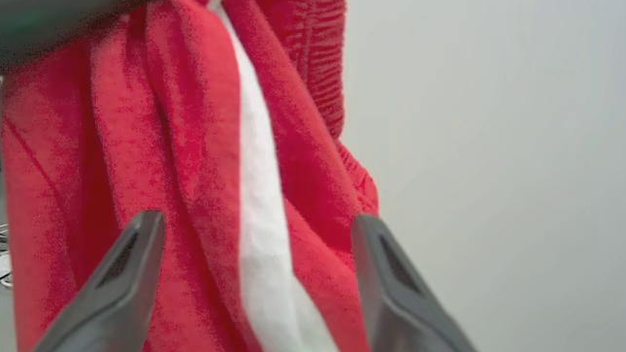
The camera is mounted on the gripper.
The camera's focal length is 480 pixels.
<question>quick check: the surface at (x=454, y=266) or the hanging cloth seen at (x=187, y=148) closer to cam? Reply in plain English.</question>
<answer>Of the surface at (x=454, y=266) and the hanging cloth seen at (x=187, y=148), the camera is closer to the hanging cloth seen at (x=187, y=148).</answer>
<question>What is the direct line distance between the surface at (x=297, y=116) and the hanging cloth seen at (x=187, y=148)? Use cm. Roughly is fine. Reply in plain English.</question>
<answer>A string stretched from the surface at (x=297, y=116) to the hanging cloth seen at (x=187, y=148) would measure 3 centimetres.</answer>
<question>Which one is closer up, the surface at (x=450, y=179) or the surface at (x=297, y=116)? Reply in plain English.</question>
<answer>Between the surface at (x=450, y=179) and the surface at (x=297, y=116), the one closer to the camera is the surface at (x=297, y=116).</answer>
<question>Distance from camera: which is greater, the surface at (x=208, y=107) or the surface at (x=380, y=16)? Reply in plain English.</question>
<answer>Seen from the camera, of the surface at (x=208, y=107) and the surface at (x=380, y=16) the further one is the surface at (x=380, y=16).</answer>
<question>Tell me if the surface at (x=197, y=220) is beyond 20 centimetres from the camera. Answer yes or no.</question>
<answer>no</answer>
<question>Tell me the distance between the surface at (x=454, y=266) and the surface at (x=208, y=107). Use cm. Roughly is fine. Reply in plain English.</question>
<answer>From the surface at (x=454, y=266) to the surface at (x=208, y=107) it is 64 centimetres.</answer>
